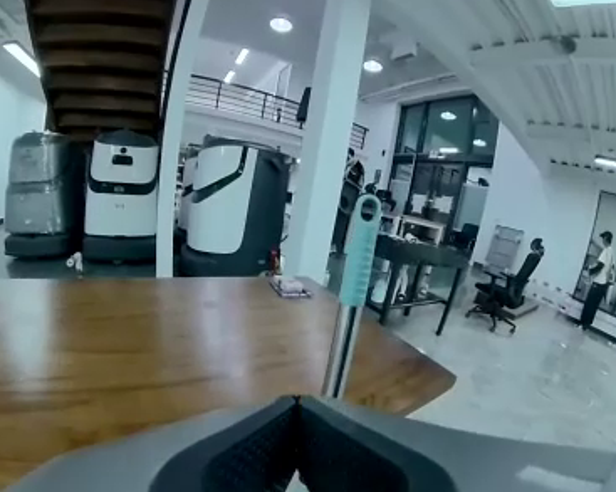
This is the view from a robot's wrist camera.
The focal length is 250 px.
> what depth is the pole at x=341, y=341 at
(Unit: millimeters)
223
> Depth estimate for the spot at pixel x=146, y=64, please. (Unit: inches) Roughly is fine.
74
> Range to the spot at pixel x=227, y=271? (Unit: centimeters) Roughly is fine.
178
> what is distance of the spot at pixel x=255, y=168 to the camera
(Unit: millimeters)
1747
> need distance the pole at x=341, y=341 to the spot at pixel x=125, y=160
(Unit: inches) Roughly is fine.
85
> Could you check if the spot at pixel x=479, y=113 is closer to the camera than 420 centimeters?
Nope
